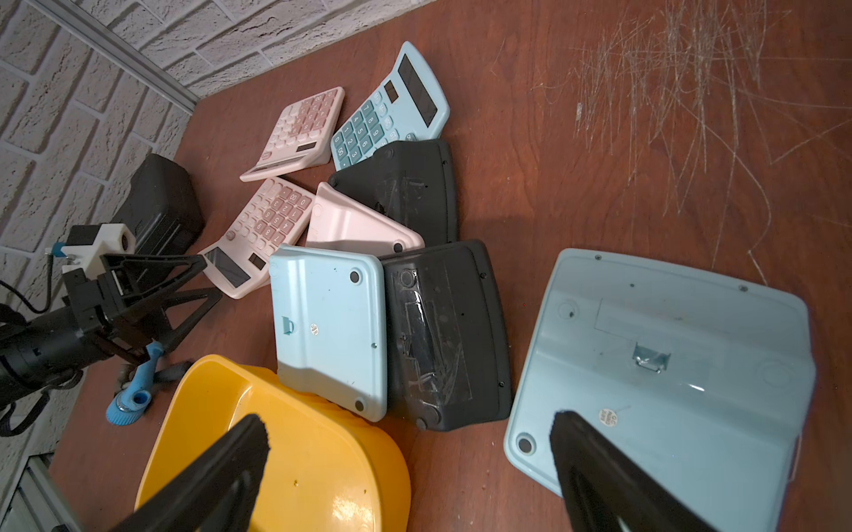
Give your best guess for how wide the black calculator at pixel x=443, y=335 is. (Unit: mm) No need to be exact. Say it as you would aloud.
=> eighty-four millimetres
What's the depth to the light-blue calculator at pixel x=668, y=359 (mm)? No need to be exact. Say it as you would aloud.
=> one hundred sixty-three millimetres
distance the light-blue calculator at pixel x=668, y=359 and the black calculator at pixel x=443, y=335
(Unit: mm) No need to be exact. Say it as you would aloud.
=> one hundred twenty-five millimetres
